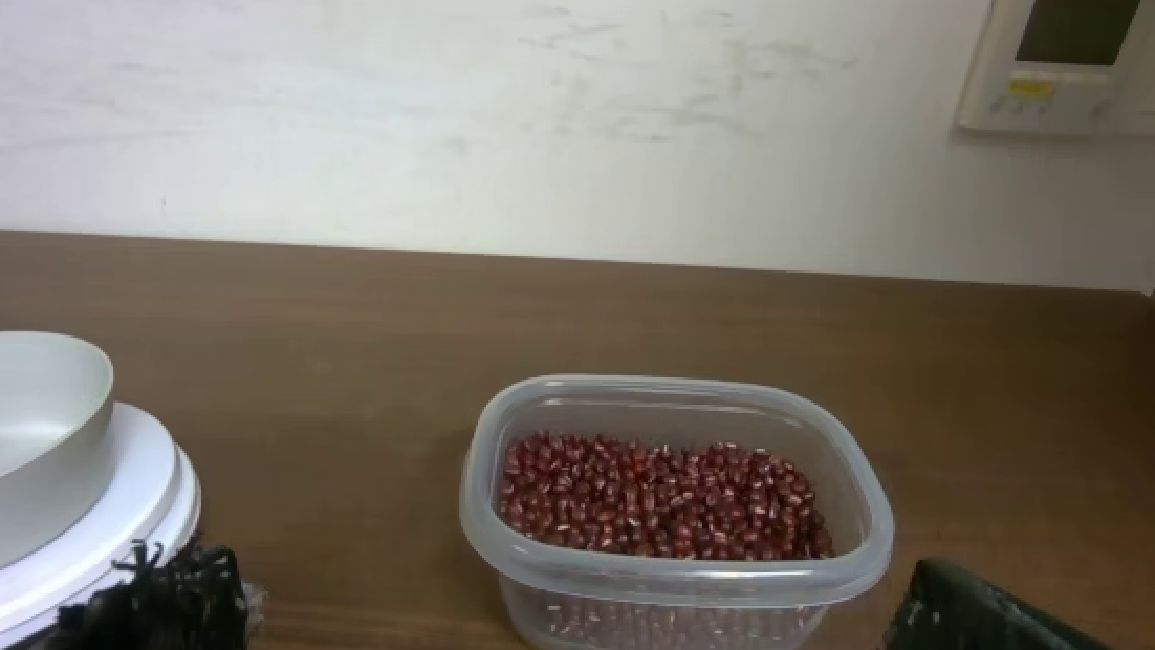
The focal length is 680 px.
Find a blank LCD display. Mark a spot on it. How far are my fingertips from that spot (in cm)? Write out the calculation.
Where the fingertips would meet: pixel (577, 586), depth ≈ 9.5 cm
Blank LCD display: pixel (1080, 19), depth ≈ 52.4 cm
Ahead = object depth - fingertip depth = 52.4 - 9.5 = 42.9 cm
Right of the fingertips ≈ 39.0 cm
Down from the fingertips ≈ -28.1 cm
Total distance = √(ahead² + right² + down²) = √(42.9² + 39.0² + (-28.1)²) = 64.4 cm
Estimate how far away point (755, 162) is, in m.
0.587
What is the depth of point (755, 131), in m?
0.574
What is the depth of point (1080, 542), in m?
0.348
